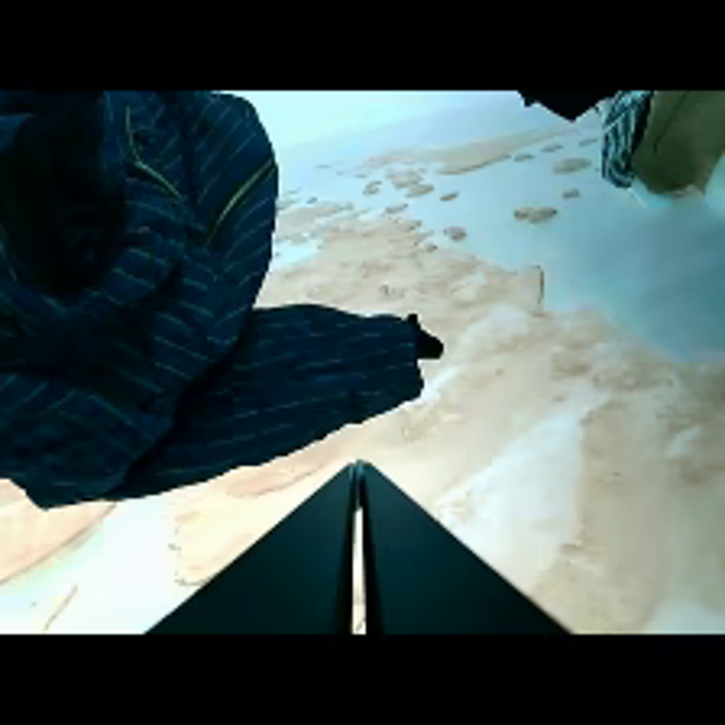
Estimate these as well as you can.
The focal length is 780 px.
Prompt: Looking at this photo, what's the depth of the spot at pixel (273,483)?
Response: 62.3 centimetres

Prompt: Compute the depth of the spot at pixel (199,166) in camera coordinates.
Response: 60.0 centimetres

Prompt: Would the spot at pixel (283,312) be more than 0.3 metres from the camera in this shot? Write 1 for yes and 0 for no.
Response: 1

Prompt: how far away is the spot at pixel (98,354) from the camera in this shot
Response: 47.4 centimetres

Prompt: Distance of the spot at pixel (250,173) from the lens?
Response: 60.5 centimetres

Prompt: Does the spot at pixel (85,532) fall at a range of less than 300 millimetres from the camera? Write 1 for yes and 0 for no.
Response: 0

